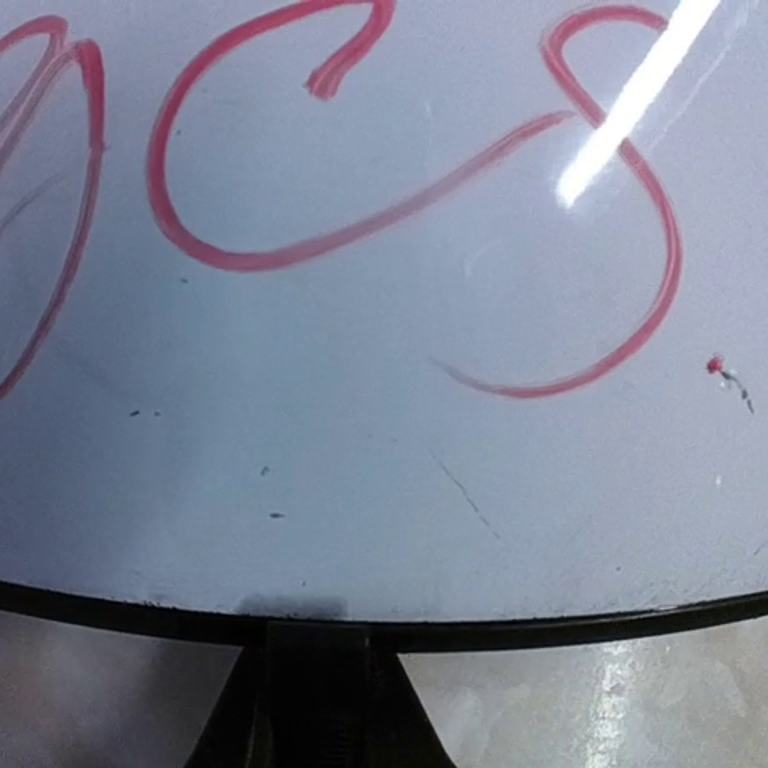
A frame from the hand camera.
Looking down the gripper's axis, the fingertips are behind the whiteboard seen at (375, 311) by 0.8 in.
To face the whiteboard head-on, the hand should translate 0.4 in right and 2.3 in up.
